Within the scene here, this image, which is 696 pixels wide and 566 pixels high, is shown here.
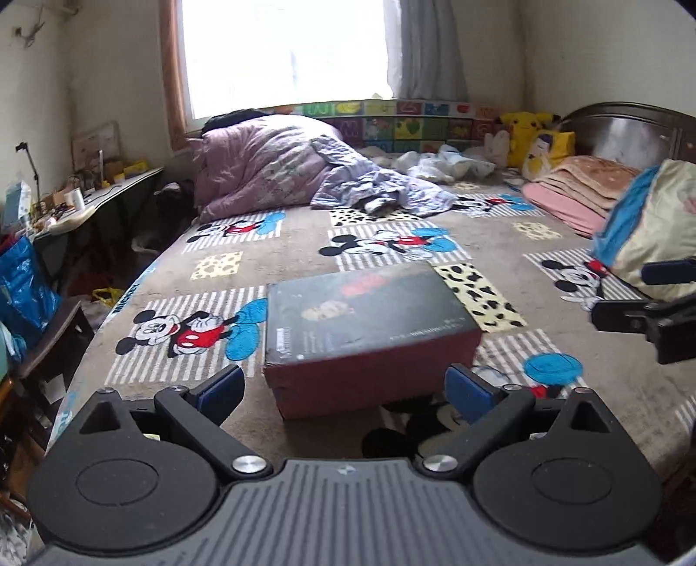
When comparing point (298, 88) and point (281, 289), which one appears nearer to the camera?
point (281, 289)

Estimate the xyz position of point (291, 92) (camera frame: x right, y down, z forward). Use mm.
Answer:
(-303, -1113, 1582)

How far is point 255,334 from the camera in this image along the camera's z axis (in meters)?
0.592

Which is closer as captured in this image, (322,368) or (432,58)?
(322,368)

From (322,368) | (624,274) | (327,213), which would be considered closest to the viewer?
(322,368)

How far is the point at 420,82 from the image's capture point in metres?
1.527

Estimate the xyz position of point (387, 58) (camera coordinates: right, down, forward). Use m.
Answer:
(0.230, -1.270, 1.453)

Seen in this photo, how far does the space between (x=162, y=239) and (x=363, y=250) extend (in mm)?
1248

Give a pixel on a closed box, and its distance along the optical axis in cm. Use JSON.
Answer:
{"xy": [370, 331], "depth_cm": 41.5}

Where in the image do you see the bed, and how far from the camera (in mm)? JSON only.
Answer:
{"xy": [503, 365], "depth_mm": 476}

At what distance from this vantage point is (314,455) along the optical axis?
0.374 meters

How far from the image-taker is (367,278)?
0.524m

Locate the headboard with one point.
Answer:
(627, 131)

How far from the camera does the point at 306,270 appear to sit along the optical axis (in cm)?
79.0

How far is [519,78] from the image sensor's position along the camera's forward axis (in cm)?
157.7

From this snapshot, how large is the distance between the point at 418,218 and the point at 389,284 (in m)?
0.627

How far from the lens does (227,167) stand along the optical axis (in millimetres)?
1251

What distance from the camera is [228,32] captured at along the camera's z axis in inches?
52.80

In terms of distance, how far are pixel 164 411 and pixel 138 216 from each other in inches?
82.55

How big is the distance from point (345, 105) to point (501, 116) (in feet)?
3.192
